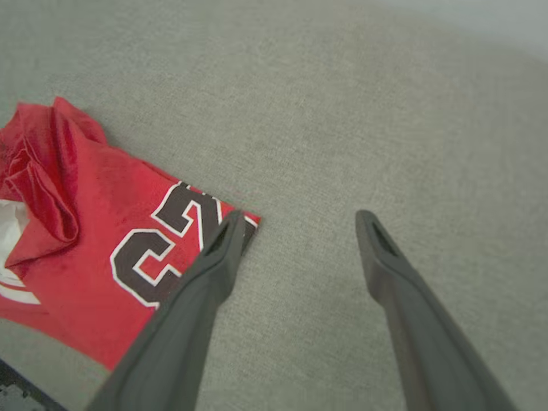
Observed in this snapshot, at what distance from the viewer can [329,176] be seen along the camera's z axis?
0.779 feet

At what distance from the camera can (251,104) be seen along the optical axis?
265 millimetres

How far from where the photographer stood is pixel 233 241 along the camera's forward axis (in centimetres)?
9.6

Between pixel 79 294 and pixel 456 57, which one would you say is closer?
pixel 79 294

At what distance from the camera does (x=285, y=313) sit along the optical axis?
21.4 centimetres

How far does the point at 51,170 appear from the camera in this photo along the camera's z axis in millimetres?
220

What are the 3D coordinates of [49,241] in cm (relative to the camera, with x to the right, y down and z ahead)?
(-16.7, 2.7, 21.7)

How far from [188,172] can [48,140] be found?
10.7cm

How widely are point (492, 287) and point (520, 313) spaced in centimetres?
2.9

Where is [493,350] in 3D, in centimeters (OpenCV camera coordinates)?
(16.5, 11.0, 19.4)

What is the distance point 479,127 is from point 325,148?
0.15m

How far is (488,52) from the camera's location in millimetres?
281

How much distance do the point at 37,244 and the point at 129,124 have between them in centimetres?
12.4

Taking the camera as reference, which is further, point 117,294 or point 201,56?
point 201,56

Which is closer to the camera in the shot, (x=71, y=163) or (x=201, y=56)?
(x=71, y=163)

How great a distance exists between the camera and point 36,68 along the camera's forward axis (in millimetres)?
304

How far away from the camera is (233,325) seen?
0.711ft

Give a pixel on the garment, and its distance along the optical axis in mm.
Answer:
[91, 239], 221 mm
